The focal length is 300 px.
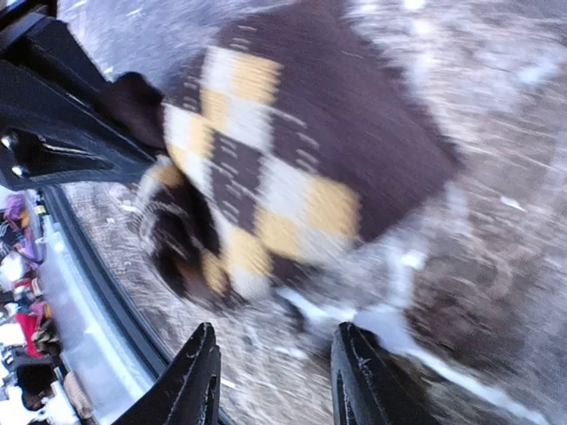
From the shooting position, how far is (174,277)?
0.328 ft

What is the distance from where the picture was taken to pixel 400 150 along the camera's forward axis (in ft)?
0.22

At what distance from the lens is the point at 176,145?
0.10 meters

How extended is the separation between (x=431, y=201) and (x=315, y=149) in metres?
0.03

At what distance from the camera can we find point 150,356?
18.7 centimetres

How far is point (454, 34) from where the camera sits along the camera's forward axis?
0.199 feet

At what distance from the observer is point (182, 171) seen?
0.348 ft

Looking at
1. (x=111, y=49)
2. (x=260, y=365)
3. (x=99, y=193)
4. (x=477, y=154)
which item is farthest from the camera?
(x=99, y=193)

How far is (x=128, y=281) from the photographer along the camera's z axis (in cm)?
18.7

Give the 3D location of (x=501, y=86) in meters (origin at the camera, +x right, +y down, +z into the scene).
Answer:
(0.056, -0.031, 0.056)

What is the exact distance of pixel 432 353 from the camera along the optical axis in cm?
7.5

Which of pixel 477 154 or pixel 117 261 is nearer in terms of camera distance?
pixel 477 154

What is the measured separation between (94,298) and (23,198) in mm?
456

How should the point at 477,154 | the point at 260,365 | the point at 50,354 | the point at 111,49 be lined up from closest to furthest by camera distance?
the point at 477,154
the point at 260,365
the point at 111,49
the point at 50,354

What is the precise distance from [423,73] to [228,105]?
2.18 inches

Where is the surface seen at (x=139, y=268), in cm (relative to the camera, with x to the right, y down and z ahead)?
(-8.5, 3.6, 17.3)

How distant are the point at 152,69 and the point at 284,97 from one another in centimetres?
10.6

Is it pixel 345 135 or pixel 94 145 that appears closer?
pixel 345 135

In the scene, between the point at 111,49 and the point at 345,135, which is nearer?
the point at 345,135

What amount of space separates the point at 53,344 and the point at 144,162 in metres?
0.61

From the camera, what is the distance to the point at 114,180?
11.9 centimetres

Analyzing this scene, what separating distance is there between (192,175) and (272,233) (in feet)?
0.12

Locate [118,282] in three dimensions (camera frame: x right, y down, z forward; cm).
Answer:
(-11.7, 5.3, 20.0)
